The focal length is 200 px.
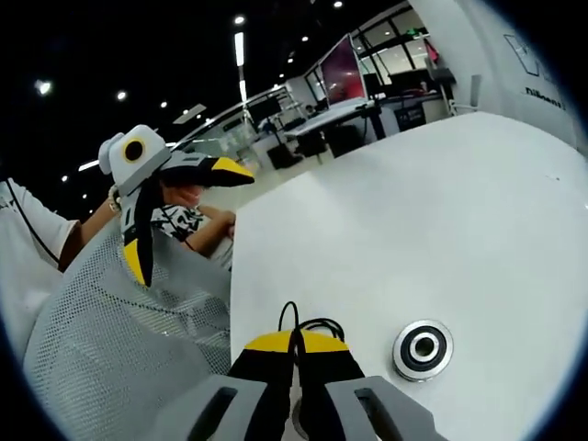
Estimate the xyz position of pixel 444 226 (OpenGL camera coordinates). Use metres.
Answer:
(0.160, 0.006, -0.168)

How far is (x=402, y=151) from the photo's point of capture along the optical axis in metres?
0.355

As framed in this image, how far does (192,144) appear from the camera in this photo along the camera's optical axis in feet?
11.406

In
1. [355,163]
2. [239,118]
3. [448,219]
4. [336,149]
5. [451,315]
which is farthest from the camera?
[239,118]

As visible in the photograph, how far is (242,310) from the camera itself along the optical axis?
0.208 m

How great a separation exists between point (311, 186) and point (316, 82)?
435.4cm

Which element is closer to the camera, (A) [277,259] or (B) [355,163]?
(A) [277,259]

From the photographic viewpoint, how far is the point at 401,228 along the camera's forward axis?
199mm

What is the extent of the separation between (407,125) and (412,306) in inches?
74.84

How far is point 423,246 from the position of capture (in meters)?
0.166

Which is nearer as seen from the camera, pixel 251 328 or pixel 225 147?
pixel 251 328

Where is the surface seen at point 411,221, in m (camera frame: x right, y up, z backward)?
(0.133, 0.012, -0.199)

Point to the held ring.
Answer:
(291, 318)

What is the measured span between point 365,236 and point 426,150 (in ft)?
0.925

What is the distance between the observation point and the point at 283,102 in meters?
3.597

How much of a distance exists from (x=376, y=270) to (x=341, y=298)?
0.043 metres

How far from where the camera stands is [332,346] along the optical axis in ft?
0.261

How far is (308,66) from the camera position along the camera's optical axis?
3118mm
